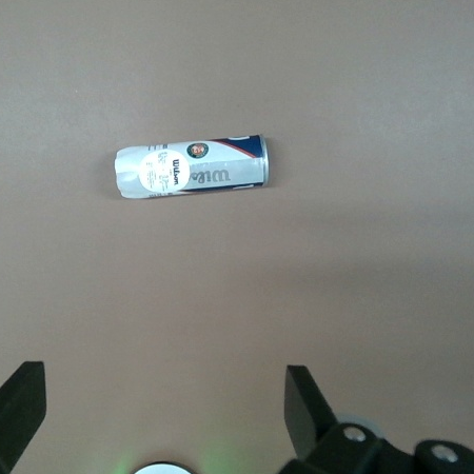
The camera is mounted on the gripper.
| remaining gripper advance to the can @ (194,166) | 40.9 centimeters |
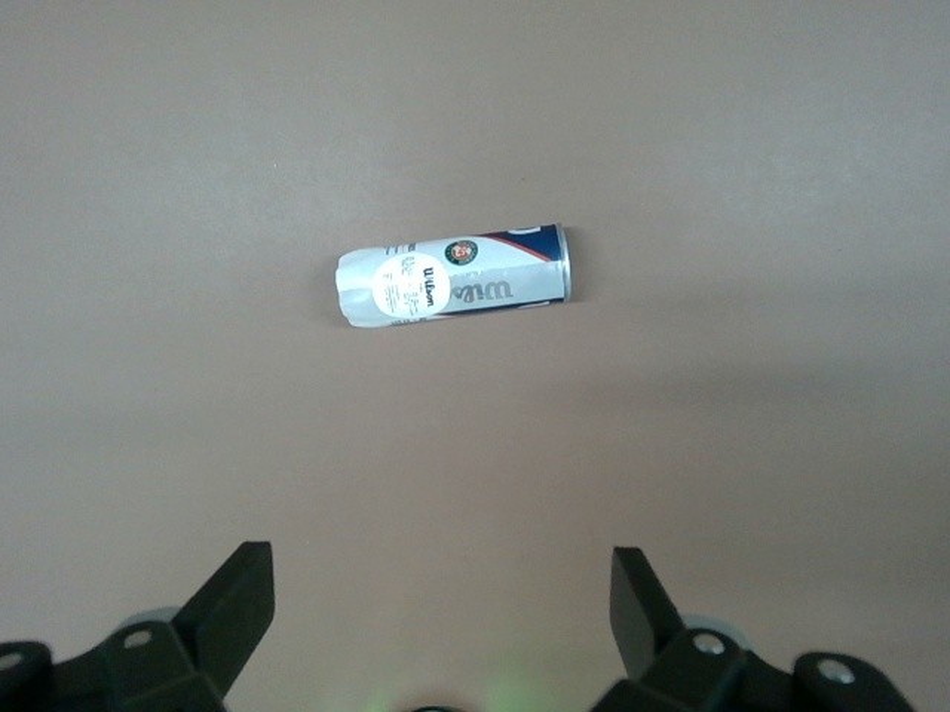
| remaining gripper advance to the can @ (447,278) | 36.1 centimeters |
